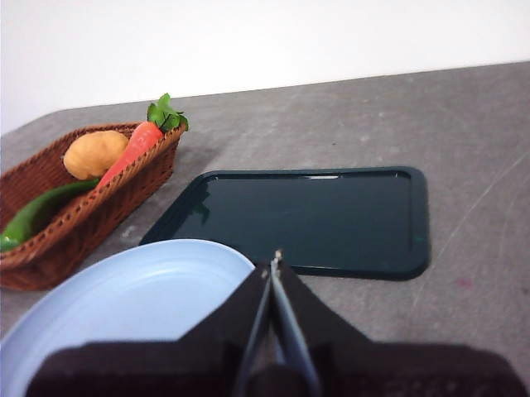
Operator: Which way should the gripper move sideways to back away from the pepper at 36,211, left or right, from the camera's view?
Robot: Right
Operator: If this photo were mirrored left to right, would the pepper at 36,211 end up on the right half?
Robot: Yes
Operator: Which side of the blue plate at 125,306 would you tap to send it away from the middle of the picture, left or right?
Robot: Right
